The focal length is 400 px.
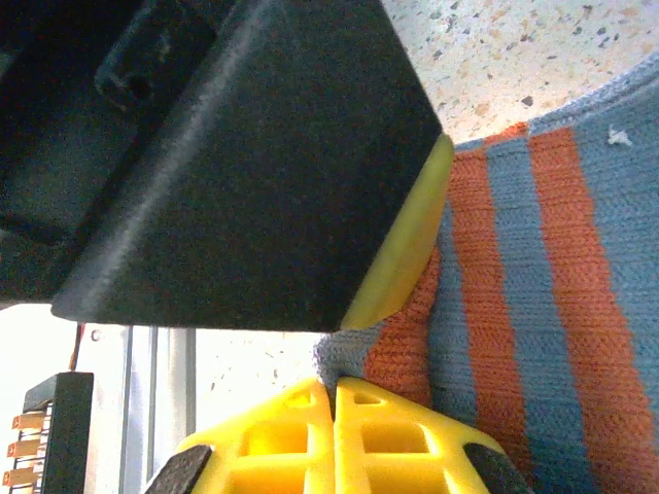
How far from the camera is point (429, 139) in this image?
64 mm

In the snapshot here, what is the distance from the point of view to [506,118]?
0.331ft

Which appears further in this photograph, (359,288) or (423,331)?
(423,331)

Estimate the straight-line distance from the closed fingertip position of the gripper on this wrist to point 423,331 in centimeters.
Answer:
2.6

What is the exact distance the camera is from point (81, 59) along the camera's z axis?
44mm

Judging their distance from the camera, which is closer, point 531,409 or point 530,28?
point 531,409

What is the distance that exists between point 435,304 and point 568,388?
32 mm

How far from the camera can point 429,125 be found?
63 mm

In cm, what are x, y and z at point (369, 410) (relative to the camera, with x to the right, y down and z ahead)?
(0.7, 2.9, 7.5)

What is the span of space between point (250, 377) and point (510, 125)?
0.116 m

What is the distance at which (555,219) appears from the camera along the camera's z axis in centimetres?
8.5

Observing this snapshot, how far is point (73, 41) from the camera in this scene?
0.043 meters

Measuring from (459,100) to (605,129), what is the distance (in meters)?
0.040

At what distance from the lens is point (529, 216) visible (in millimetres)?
89

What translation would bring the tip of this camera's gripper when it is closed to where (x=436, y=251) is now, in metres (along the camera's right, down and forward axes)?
(0.023, -0.034, 0.002)

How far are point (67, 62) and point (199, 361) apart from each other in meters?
0.147

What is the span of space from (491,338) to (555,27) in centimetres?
7.7

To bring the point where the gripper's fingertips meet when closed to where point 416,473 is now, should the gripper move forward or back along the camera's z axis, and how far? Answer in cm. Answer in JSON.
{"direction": "back", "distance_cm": 3.5}

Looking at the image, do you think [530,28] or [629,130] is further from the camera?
[530,28]

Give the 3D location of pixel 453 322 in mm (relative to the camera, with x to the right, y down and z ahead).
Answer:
(28, 17, 93)

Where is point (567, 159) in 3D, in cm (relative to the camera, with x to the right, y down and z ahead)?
(5.1, -2.0, 8.6)

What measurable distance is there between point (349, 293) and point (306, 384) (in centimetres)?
3.5

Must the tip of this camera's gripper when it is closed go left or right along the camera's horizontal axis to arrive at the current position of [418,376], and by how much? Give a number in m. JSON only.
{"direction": "right", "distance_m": 0.018}

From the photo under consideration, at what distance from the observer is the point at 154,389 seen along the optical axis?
19.4cm

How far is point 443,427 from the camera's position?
0.068 metres
